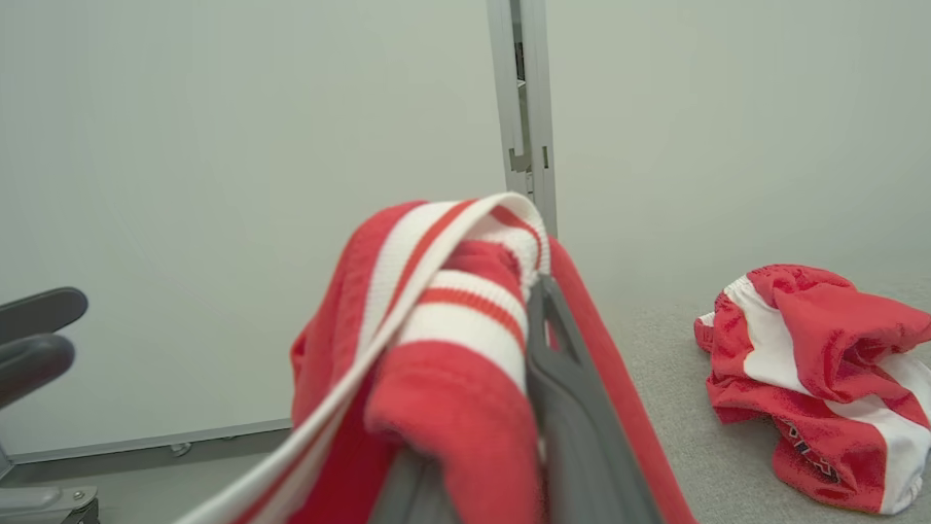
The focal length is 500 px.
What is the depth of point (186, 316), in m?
0.81
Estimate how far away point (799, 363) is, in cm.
30.8
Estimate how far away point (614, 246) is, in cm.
84.5
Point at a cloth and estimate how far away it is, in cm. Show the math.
Pixel: (809, 341)
Edges: (779, 477), (860, 292)
Size in the image = √((860 - 779)² + (477 - 292)²) = 202 px
Real size ≈ 12.7 cm
Distance from the camera = focal length × real size / size in the image = 500 × 12.7 / 202 = 31.4 cm
